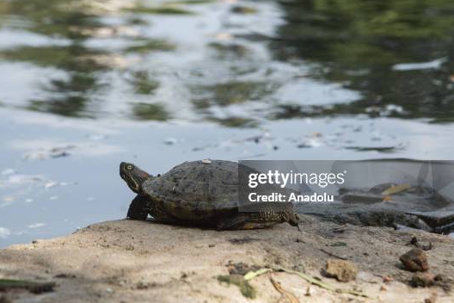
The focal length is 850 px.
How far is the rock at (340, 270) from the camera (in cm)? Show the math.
Edge pixels: (324, 266), (357, 274)
True span ≈ 13.6 cm
Apparent span = √((357 − 324)² + (274 − 266)²) = 34 px
Distance from the camera = focal length × true span / apparent span = 850 × 13.6 / 34 = 340.0 cm
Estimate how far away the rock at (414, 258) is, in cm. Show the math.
Edge pixels: (399, 259), (427, 259)
True span ≈ 12.0 cm
Apparent span = 427 − 399 = 28 px
Distance from the camera = focal length × true span / apparent span = 850 × 12.0 / 28 = 364.3 cm
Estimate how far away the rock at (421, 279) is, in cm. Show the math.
Edge pixels: (409, 281), (435, 280)
True span ≈ 10.4 cm
Apparent span = √((435 − 409)² + (281 − 280)²) = 26 px
Distance from the camera = focal length × true span / apparent span = 850 × 10.4 / 26 = 340.0 cm
